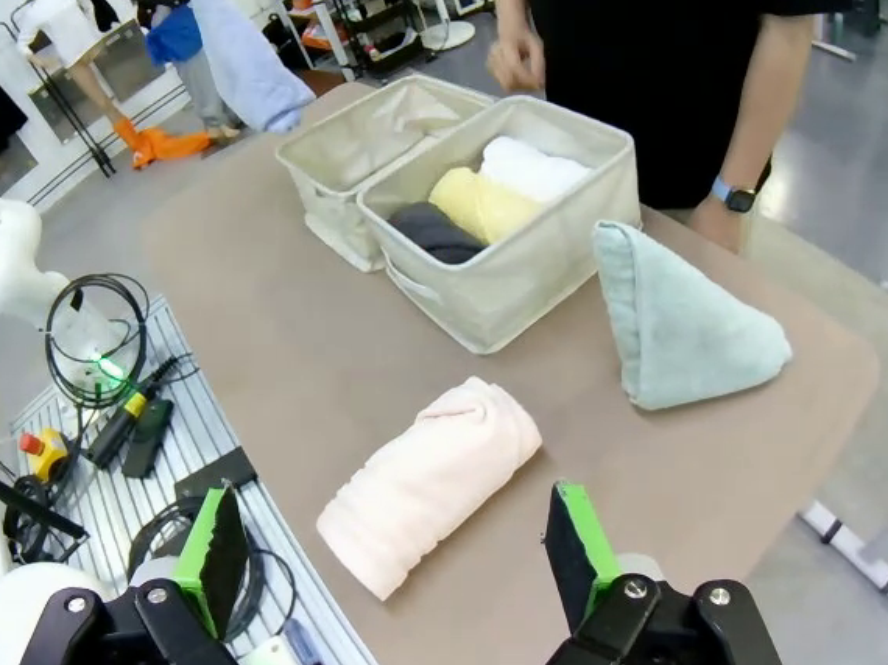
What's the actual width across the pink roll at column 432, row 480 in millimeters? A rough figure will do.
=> 98
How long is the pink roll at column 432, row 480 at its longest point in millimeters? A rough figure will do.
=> 215
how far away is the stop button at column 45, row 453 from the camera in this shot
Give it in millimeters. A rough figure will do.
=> 887
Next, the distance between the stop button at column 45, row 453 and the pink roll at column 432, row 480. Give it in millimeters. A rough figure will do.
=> 807
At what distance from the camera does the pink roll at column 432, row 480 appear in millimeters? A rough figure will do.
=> 472
